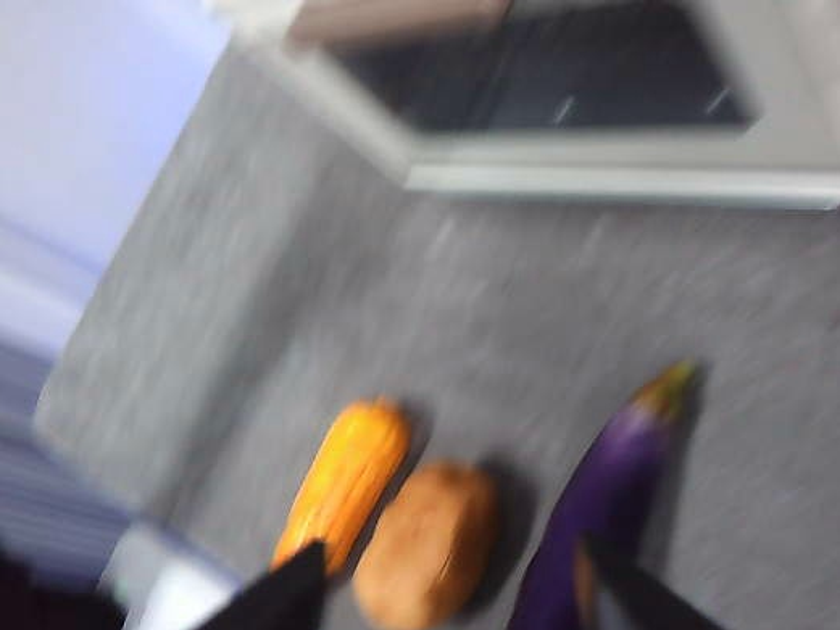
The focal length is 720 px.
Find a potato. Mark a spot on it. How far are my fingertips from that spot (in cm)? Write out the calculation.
Where the fingertips would meet: at (455, 558), depth ≈ 12.3 cm
Potato: at (424, 559), depth ≈ 35.0 cm
Ahead = object depth - fingertip depth = 35.0 - 12.3 = 22.7 cm
Right of the fingertips ≈ -1.3 cm
Down from the fingertips ≈ 5.5 cm
Straight-line distance = √(ahead² + right² + down²) = √(22.7² + (-1.3)² + 5.5²) = 23.4 cm
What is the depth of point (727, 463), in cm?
33.2
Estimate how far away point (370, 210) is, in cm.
56.5
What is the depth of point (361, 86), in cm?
42.6
